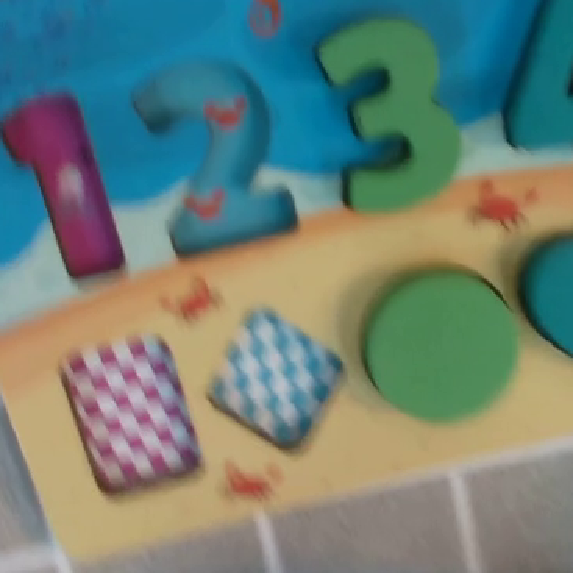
Question: gripper aperture needed for the green round disc located at (x=444, y=344)?
Answer: 3.4 cm

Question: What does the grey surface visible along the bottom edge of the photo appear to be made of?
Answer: Tiles or paving

Question: distance from camera to the green round disc located at (x=444, y=344)?
Answer: 20.5 cm

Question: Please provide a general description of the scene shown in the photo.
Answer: A colourful children's board with a beach-themed background is shown at a slight tilt. Raised numerals run along its upper part, with patterned and plain shapes below them. The board rests on a grey surface divided by pale lines.

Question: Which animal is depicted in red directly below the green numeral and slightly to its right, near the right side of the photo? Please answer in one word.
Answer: Crab

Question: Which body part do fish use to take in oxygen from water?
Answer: Their gills

